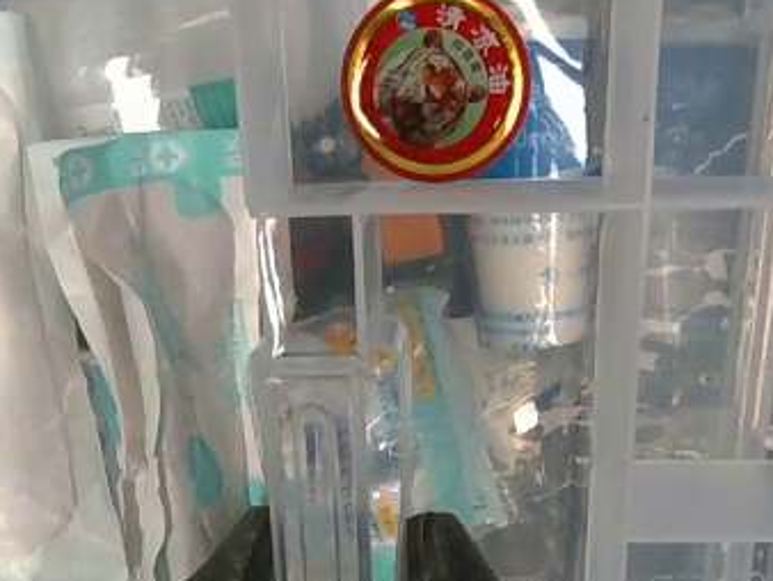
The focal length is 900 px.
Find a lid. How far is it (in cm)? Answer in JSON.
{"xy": [435, 69], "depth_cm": 12.1}
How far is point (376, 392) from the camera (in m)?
0.138
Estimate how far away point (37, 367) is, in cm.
13.2
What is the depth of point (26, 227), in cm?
13.3
